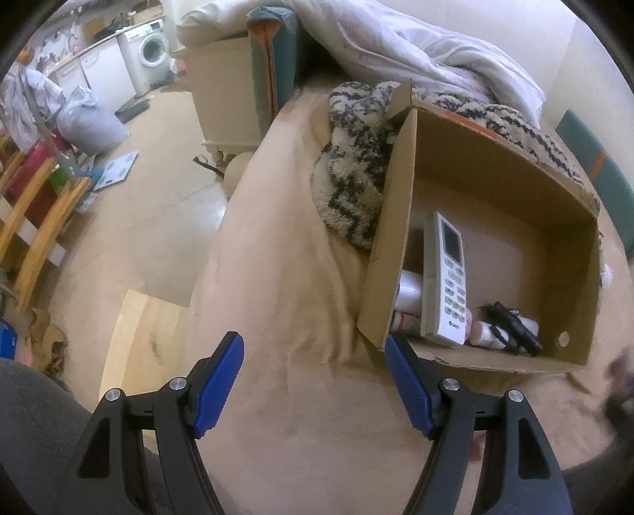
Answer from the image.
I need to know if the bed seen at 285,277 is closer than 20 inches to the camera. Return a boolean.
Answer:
True
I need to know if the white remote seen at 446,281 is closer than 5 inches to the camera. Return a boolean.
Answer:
False
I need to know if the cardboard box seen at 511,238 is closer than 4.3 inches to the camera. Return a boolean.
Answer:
False
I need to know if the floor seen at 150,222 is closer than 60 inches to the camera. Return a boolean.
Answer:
True
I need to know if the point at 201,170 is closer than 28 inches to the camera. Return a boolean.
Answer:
False
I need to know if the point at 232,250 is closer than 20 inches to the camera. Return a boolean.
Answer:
True
